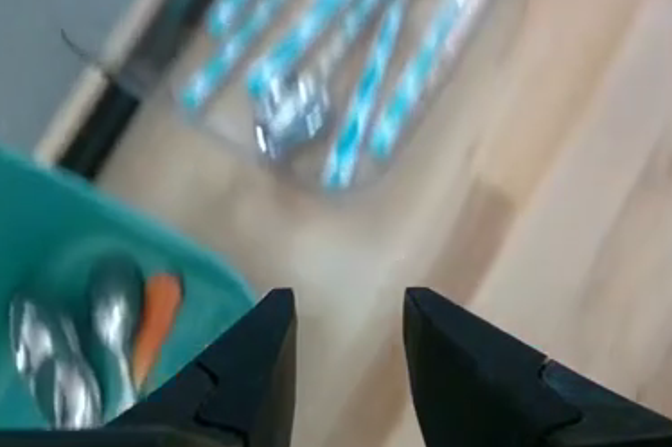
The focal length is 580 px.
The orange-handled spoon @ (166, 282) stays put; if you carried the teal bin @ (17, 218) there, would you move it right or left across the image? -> right
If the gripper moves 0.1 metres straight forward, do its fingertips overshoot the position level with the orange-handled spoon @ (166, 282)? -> nope
